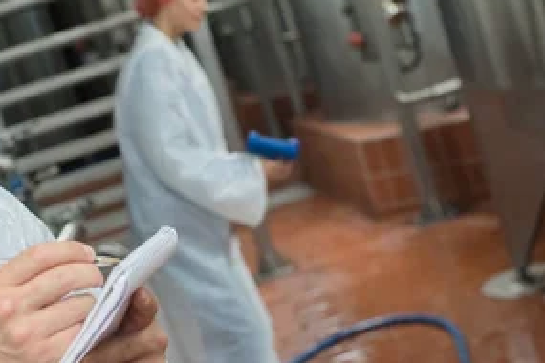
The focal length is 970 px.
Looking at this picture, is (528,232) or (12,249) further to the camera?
(528,232)

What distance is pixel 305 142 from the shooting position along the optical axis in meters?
6.67

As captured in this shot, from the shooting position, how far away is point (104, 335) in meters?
0.97

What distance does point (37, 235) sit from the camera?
1324mm

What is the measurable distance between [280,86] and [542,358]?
4.38 metres

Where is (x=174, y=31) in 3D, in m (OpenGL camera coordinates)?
(-0.30, 0.46, -2.95)

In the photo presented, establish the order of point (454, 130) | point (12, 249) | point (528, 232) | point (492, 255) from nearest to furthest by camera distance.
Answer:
point (12, 249) → point (528, 232) → point (492, 255) → point (454, 130)

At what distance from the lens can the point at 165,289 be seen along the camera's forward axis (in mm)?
2894

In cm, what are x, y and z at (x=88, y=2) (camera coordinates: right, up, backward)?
(-151, 148, -790)

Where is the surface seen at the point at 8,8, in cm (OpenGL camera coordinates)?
(-103, 68, -371)

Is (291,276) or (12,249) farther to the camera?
(291,276)

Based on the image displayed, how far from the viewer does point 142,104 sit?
278 centimetres

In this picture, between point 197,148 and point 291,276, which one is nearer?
point 197,148

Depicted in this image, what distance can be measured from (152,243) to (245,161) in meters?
1.89

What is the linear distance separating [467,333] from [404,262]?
39.0 inches

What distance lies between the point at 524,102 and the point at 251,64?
4.63 meters

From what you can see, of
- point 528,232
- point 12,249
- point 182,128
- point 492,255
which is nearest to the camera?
point 12,249

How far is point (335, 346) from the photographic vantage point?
376cm

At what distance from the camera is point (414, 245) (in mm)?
4712

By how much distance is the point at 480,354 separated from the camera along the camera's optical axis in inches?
131

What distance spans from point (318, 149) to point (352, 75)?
0.62 meters

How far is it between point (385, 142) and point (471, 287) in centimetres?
154

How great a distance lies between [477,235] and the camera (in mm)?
4607
